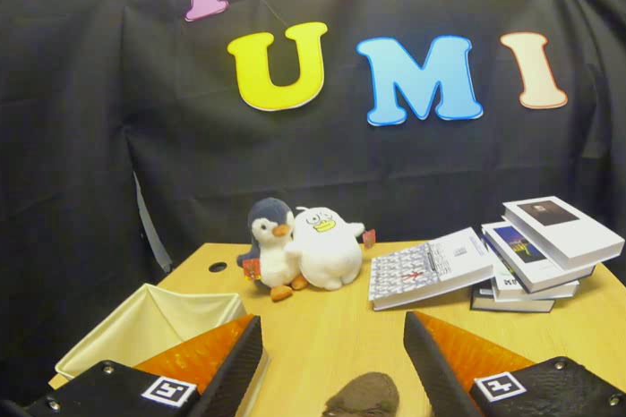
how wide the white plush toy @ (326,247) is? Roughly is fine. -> My estimate is 16cm.
